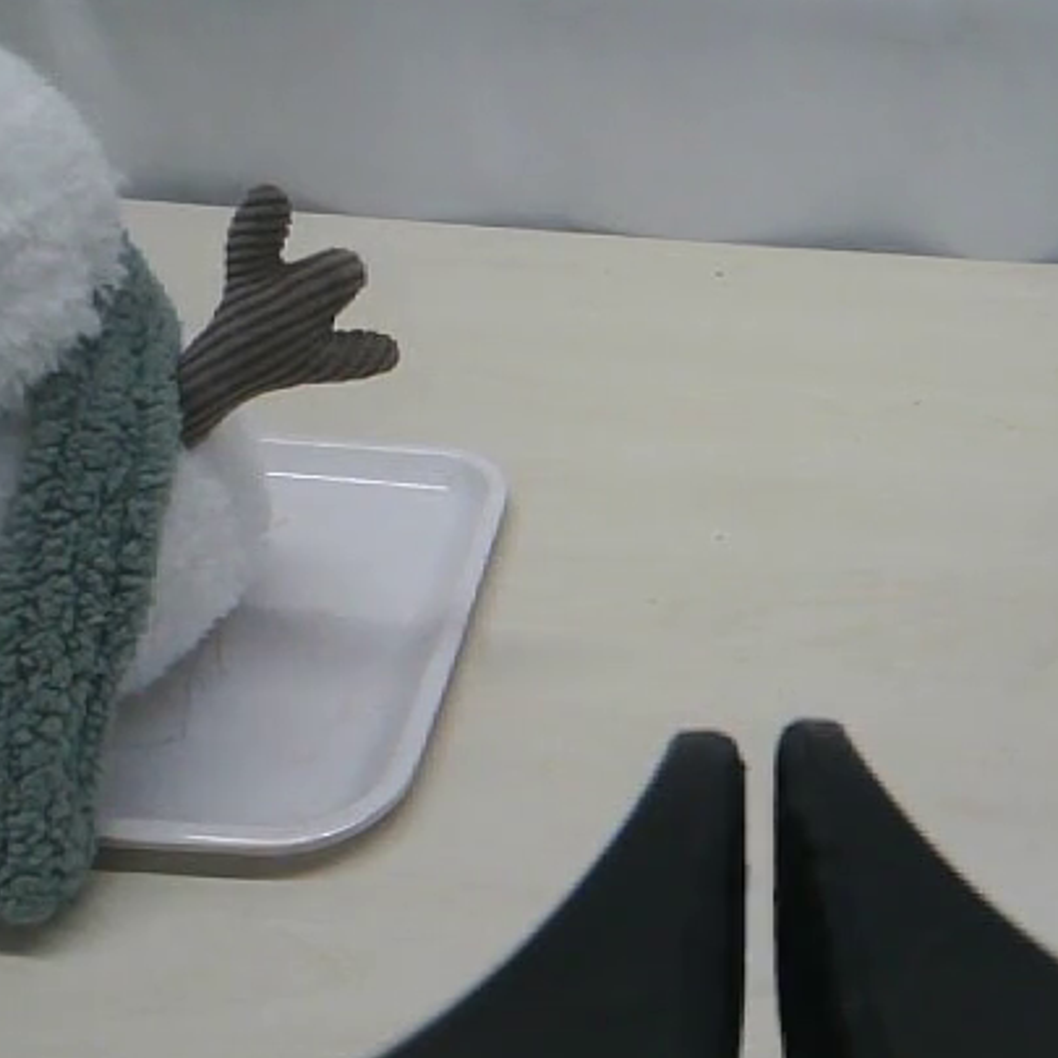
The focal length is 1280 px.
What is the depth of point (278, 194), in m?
0.333
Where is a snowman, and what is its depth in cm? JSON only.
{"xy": [69, 474], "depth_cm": 30.7}
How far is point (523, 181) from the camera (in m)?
0.699
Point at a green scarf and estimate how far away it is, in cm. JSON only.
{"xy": [74, 570], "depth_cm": 30.6}
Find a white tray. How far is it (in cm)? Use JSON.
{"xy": [278, 743], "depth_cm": 37.3}
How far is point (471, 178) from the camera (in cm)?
70.0
